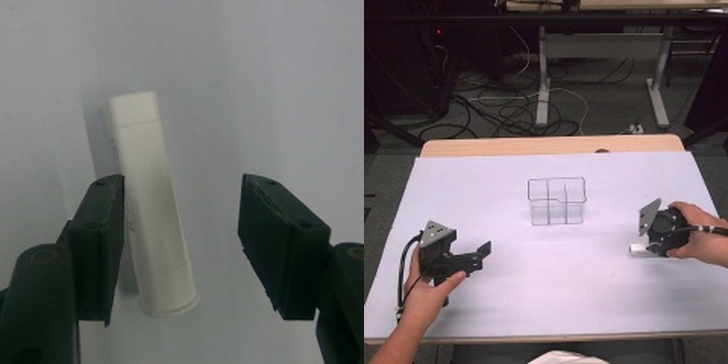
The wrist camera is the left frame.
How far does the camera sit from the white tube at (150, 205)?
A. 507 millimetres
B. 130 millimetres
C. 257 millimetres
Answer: B
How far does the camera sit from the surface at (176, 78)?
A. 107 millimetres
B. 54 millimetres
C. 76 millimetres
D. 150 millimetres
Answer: D
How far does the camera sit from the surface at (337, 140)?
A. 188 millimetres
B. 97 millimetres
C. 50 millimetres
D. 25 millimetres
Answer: A
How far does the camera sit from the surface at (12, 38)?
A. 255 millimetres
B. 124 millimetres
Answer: B
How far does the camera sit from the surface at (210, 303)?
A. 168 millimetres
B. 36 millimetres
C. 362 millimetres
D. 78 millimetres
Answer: A
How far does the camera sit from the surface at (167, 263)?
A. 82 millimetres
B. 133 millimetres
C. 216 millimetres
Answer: B
